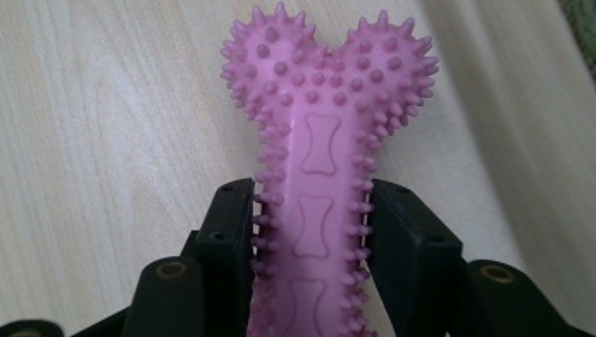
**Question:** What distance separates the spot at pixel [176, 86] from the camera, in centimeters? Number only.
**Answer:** 13.8

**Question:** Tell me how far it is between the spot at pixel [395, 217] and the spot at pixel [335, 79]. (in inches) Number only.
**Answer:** 1.3

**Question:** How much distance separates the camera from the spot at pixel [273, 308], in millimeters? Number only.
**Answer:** 77

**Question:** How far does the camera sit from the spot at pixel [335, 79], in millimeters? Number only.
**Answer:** 83

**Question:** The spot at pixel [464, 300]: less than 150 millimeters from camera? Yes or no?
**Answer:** Yes

